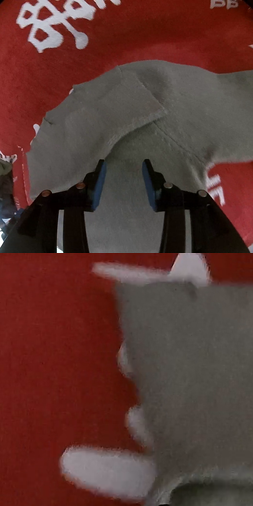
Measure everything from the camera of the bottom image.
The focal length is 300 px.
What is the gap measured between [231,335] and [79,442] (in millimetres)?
155

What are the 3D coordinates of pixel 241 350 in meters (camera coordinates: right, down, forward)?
(0.097, -0.026, 0.236)

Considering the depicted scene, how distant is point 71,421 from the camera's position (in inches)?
7.45

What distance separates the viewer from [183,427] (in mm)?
186

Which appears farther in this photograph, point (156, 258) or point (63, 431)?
point (156, 258)

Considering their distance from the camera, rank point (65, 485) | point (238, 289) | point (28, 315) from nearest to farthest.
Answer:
point (65, 485)
point (28, 315)
point (238, 289)

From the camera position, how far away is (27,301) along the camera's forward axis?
0.800 feet

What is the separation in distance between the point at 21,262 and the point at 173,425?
215 mm

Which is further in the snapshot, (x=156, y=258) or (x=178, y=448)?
(x=156, y=258)

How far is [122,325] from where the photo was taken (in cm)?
22.2

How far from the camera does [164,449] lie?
17.4 centimetres

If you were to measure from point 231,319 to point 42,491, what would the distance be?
0.678 feet

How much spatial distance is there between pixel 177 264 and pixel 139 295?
81 mm

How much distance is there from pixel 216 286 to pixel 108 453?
0.20 metres

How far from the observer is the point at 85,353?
220mm

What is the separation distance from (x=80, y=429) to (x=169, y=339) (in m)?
0.09

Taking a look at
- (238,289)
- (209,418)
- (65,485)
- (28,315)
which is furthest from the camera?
(238,289)

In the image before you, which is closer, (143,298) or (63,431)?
(63,431)

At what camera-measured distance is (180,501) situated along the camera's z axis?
0.531 feet

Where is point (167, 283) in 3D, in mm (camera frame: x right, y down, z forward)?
(41, -85, 260)

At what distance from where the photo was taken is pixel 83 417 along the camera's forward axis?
0.19 metres

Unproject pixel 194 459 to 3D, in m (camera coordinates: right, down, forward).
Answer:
(0.043, 0.046, 0.175)

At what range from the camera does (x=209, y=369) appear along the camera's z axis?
8.53 inches
